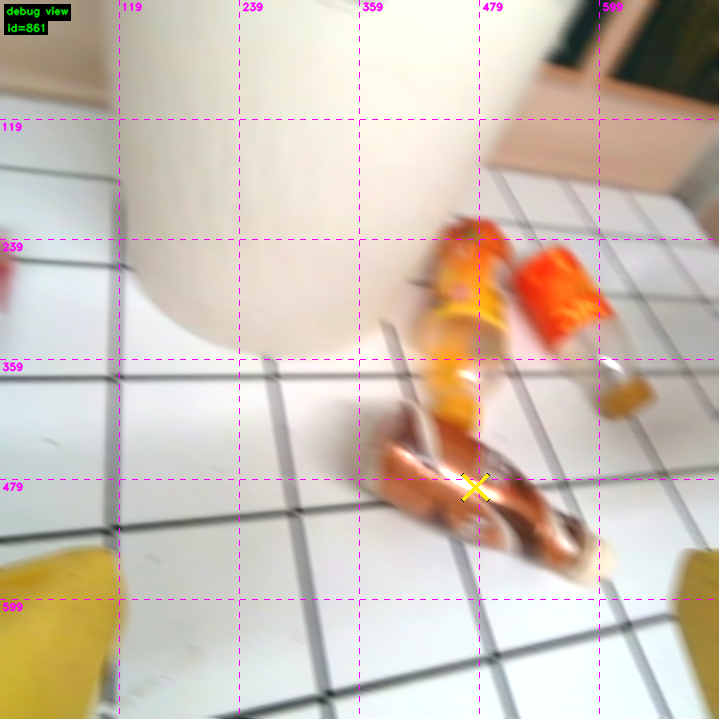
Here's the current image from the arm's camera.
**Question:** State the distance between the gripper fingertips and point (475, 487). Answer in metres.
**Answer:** 0.253

